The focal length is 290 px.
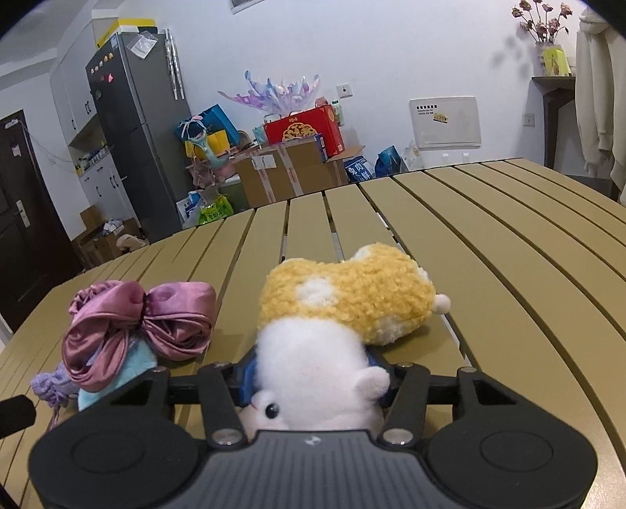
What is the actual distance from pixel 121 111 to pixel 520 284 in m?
2.391

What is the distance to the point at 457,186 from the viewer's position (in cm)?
36.1

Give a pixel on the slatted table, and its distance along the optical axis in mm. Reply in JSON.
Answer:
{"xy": [509, 255], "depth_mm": 209}

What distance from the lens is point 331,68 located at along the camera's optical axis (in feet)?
4.903

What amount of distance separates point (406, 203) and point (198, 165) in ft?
6.031

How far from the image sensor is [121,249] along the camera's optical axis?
7.152ft

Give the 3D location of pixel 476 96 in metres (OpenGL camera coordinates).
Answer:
(0.987, 1.138, -1.303)

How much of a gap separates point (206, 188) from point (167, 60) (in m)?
1.213

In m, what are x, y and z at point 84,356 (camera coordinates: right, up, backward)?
(-0.138, -0.044, -0.130)

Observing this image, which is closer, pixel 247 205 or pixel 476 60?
pixel 476 60

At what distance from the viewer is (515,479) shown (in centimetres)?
3.5

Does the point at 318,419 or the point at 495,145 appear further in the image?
the point at 495,145

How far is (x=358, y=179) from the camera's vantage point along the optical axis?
170.0 cm

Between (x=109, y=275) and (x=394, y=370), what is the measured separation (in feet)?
1.812

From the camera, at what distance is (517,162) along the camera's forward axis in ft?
1.351

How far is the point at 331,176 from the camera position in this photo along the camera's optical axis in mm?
1393

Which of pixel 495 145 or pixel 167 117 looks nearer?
pixel 495 145

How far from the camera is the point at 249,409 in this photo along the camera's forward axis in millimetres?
94
